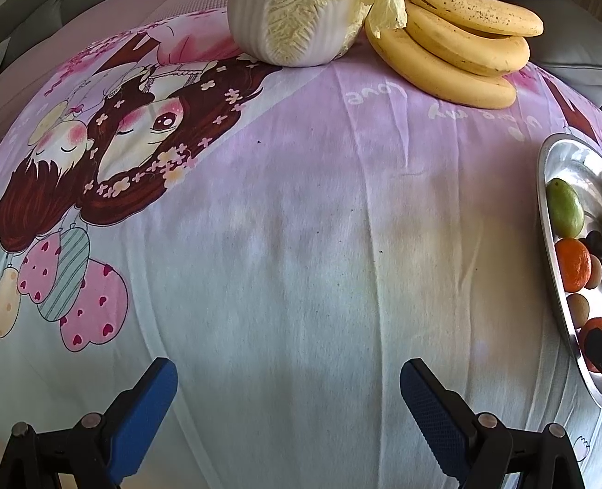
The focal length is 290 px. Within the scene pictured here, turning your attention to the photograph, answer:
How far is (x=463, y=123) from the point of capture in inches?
7.76

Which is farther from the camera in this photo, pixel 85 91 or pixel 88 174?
pixel 85 91

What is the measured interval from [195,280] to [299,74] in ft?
0.626

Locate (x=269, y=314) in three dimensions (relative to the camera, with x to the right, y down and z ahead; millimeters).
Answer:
(-16, 36, 143)

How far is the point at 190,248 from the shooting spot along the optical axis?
0.160 metres

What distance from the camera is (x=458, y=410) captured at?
0.223ft

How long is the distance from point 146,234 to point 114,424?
13.2cm

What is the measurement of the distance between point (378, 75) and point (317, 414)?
0.257m

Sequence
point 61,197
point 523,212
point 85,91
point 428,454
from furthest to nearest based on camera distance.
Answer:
point 85,91 > point 61,197 > point 523,212 > point 428,454

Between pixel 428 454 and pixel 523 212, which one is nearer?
pixel 428 454

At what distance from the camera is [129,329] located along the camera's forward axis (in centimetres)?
14.1

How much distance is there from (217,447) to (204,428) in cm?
1.3

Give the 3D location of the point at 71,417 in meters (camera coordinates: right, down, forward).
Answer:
(-0.156, 0.111, 0.117)

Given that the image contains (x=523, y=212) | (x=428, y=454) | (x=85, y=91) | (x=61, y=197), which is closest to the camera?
(x=428, y=454)

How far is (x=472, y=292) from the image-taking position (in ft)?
0.473

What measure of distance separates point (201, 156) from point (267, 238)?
0.268 feet

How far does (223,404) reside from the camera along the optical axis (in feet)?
0.413

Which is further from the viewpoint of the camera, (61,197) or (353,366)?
(61,197)

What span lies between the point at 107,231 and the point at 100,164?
0.076m

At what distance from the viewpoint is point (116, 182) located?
0.186 metres

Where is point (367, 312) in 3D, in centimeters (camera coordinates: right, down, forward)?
(3.5, 3.5, 14.3)

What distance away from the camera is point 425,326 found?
0.138 metres

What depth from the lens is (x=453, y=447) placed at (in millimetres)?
59
